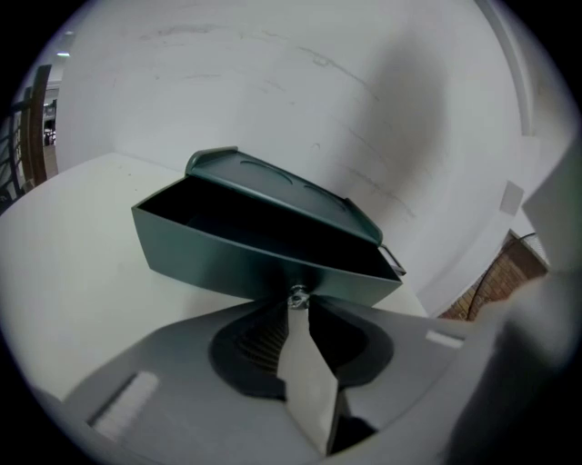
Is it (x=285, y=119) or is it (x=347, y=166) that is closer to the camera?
(x=285, y=119)

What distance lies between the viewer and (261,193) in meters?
0.128

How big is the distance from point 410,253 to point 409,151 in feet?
1.231

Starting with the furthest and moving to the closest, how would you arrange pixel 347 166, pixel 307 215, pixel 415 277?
pixel 415 277
pixel 347 166
pixel 307 215

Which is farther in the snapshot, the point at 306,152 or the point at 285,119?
the point at 306,152

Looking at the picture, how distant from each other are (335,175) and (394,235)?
0.898 ft

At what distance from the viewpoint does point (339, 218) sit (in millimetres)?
171

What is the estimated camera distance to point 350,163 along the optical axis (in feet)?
0.775

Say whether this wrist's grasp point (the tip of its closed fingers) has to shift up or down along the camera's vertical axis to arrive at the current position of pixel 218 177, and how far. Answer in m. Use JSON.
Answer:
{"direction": "up", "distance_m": 0.108}

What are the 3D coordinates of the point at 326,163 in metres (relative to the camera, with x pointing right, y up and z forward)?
(0.062, 0.127, 0.235)

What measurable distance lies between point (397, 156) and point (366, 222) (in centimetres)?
18.6

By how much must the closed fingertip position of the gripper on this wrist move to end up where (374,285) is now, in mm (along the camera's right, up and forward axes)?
(75, -1, 13)

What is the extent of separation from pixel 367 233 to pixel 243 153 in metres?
0.236

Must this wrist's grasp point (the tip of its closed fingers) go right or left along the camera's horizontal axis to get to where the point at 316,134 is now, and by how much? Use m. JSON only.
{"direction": "right", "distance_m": 0.034}

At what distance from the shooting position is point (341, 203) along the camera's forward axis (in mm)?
245

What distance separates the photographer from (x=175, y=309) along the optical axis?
0.299 feet

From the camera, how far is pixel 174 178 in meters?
0.202

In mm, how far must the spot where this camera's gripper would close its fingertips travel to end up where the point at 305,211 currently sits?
83

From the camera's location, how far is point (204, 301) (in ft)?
0.368

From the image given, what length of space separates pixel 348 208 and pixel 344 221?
0.289 ft

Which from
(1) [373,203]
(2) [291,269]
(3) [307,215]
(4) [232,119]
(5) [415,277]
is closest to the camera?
(2) [291,269]

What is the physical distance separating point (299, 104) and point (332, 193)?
6.89 inches

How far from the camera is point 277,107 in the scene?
0.572ft

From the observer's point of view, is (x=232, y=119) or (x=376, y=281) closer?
(x=376, y=281)

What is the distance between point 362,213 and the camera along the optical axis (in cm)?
21.5

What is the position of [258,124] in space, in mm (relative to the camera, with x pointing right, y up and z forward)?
(-55, 176, 188)

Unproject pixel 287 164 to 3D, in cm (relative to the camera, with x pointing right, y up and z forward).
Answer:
(-0.9, 12.1, 23.2)
